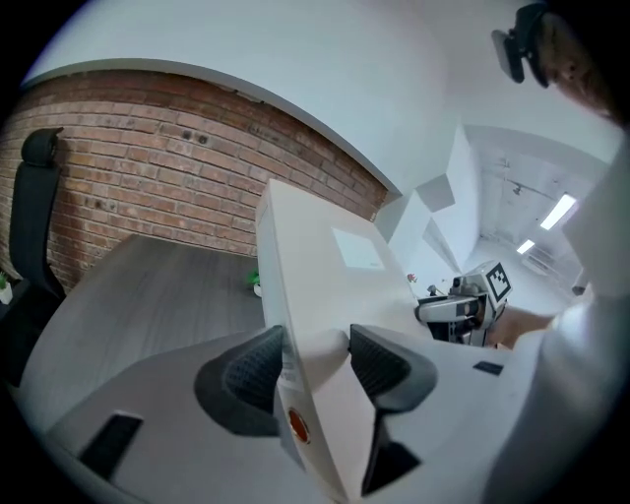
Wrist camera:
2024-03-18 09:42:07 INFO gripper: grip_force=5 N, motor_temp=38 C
(1) What is the Euclidean distance between the spot at x=363, y=266 and the spot at x=316, y=213 in meters? Round it.
Solution: Approx. 0.07 m
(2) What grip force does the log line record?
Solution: The log line records a grip force of 5 N.
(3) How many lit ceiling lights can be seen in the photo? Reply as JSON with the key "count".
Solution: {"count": 2}
(4) What is the true 3D distance from the spot at x=370, y=289 to the point near x=325, y=266 in meters? Round it.
Solution: Approx. 0.05 m
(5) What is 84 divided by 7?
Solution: 84 divided by 7 is 12.
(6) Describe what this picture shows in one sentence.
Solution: A fisheye view shows dark gripper fingers holding a white box-like object in a room with a brick wall, a grey surface and a black chair.
(7) The point near x=325, y=266 is how far from the camera in meters? Round it.
Solution: Approx. 0.12 m
